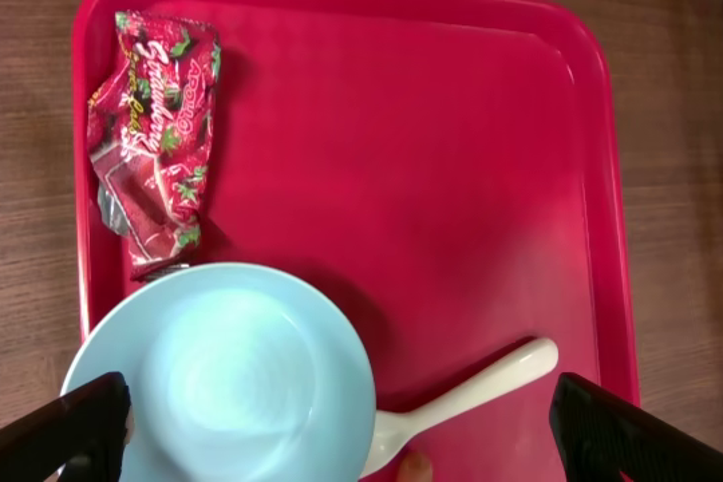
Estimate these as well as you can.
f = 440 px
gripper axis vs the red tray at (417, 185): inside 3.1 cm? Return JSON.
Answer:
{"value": false}
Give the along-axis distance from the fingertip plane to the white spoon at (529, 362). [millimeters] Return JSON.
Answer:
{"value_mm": 122}
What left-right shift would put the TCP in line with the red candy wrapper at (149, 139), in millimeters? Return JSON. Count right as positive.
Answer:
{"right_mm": -89}
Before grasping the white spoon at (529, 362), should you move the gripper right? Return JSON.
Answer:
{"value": true}
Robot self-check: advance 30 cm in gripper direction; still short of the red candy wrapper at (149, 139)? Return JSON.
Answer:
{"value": false}
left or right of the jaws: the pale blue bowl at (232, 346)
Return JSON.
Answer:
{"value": "left"}
